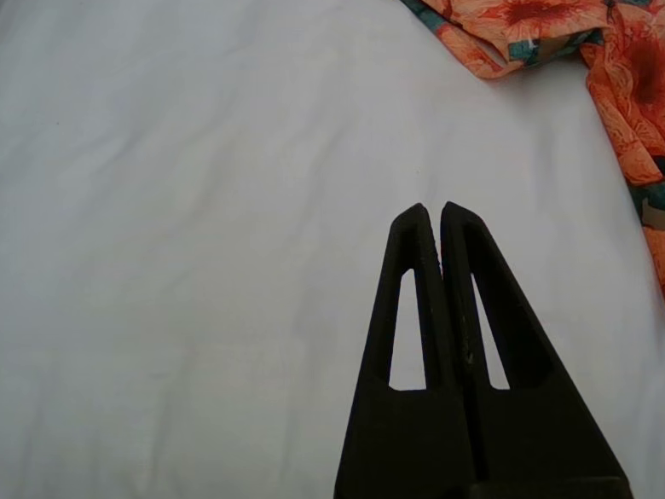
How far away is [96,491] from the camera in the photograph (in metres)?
0.28

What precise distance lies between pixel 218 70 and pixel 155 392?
21.2 cm

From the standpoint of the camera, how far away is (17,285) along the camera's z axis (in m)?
0.32

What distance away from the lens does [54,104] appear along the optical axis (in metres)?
0.38

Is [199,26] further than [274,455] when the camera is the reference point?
Yes

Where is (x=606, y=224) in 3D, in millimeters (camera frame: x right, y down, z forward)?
(151, -14, 289)

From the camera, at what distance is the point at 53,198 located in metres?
0.34

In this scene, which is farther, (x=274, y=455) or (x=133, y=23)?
(x=133, y=23)

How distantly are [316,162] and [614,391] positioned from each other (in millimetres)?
205

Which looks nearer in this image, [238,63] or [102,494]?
[102,494]

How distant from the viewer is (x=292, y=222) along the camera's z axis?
31.6 centimetres

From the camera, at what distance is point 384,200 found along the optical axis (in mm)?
316

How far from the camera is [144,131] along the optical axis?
0.36m

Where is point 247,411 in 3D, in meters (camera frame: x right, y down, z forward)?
(-0.041, 0.081, 0.281)

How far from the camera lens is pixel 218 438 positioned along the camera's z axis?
0.911 ft

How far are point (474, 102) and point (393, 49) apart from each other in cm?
7.2

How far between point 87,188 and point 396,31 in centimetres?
22.6

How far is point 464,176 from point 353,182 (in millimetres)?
65

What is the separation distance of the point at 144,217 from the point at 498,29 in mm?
260

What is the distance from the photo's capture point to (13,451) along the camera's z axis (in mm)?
287

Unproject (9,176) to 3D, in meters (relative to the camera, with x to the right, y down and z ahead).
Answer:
(-0.195, -0.044, 0.355)
